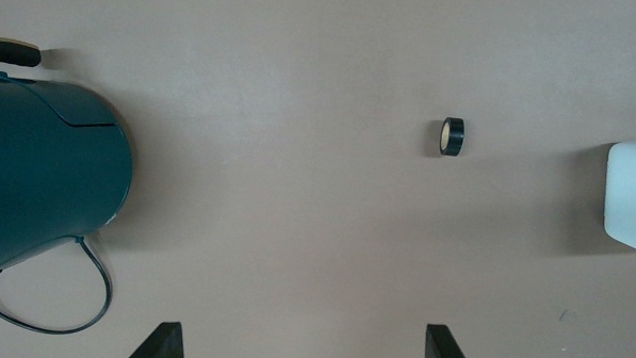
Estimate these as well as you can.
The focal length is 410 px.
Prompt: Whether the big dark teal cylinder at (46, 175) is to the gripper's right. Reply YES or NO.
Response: NO

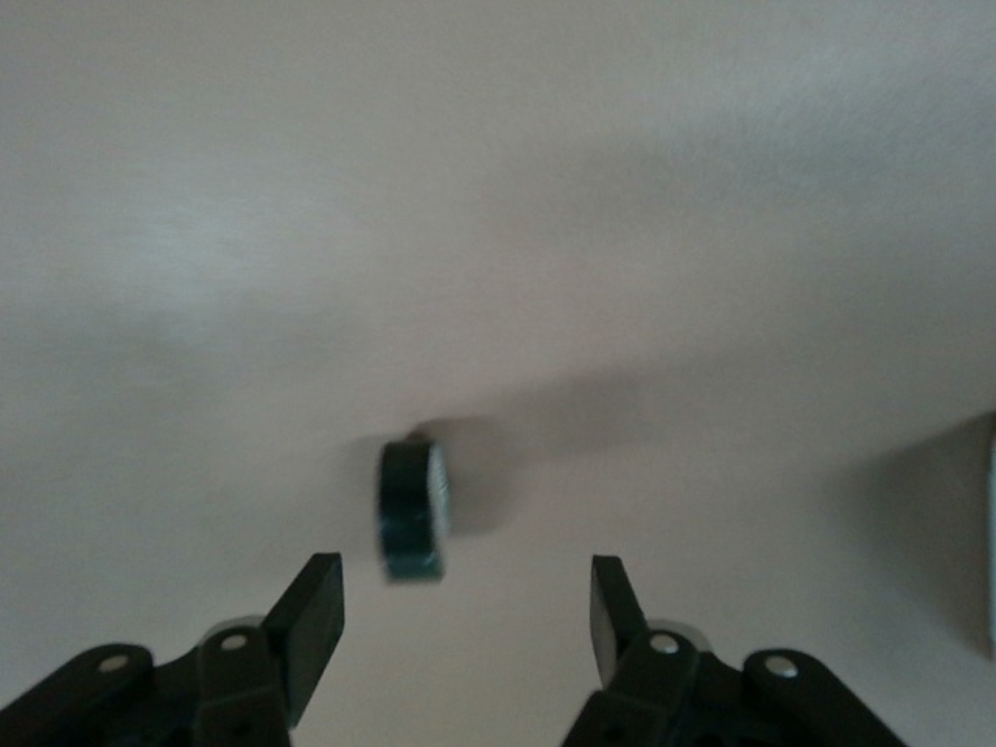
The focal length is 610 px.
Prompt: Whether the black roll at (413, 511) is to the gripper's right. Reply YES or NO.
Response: NO

